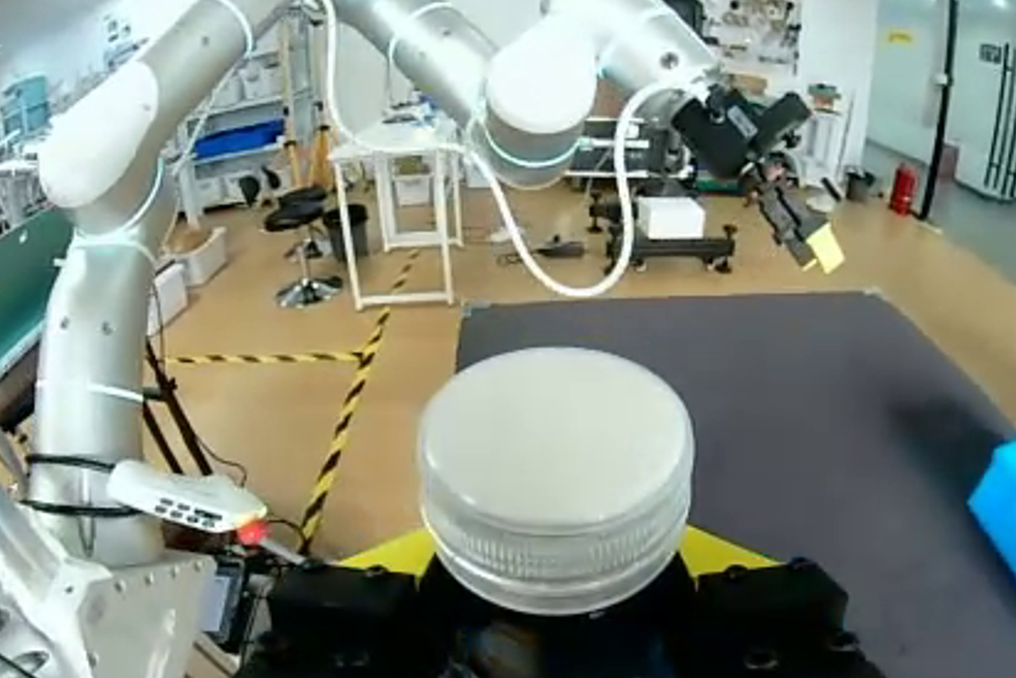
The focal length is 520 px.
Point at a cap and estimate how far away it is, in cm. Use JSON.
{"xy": [556, 462], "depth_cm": 7.4}
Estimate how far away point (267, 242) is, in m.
2.877
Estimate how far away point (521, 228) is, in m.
3.061
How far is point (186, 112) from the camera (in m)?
0.373
